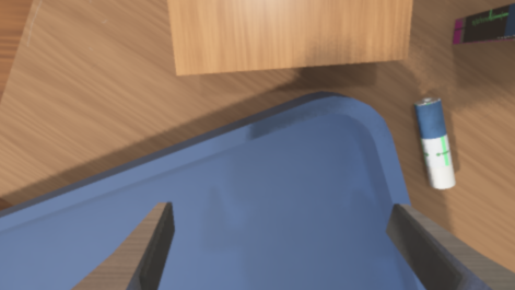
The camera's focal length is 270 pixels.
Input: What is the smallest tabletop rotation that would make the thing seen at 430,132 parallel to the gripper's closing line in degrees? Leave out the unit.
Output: 70
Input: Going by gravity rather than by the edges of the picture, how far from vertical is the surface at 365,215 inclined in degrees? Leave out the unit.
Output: 90
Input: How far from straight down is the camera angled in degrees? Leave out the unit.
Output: 16
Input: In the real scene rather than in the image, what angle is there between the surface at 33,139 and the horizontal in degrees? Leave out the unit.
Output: 0
